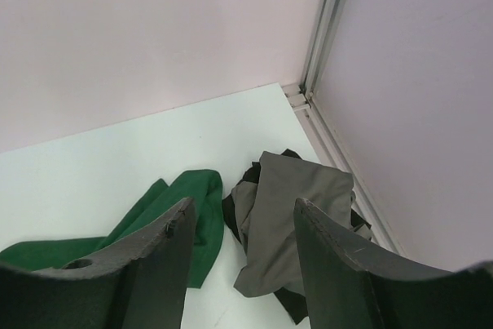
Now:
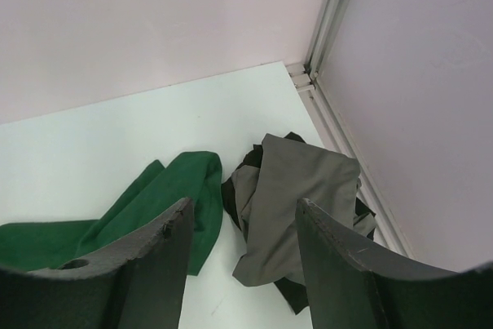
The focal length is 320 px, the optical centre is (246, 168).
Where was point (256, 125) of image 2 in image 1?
[254, 144]
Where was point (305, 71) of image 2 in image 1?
[300, 91]
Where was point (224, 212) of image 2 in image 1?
[225, 227]
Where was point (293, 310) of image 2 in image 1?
[293, 320]
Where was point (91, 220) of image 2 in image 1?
[99, 237]
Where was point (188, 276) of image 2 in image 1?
[190, 287]
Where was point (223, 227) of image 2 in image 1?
[225, 241]
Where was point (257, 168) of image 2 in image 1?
[255, 184]
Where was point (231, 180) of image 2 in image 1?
[231, 195]
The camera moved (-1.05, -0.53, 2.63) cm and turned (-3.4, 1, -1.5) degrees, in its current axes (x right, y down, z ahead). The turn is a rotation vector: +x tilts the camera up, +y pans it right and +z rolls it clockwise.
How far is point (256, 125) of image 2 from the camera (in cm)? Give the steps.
In image 1: (254, 144)
Lens distortion: small
With the camera's turn undone = (254, 144) rotated by (3.4, -1, 1.5) degrees = (249, 125)
Disparity in x = 249 - 256 = -7 px, too small to triangulate
Depth by eye: about 57.2 cm
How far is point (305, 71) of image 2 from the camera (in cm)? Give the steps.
In image 1: (300, 91)
Lens distortion: small
With the camera's turn undone = (300, 91) rotated by (3.4, -1, 1.5) degrees = (297, 72)
Disparity in x = 297 - 305 = -8 px, too small to triangulate
Depth by eye: about 66.6 cm
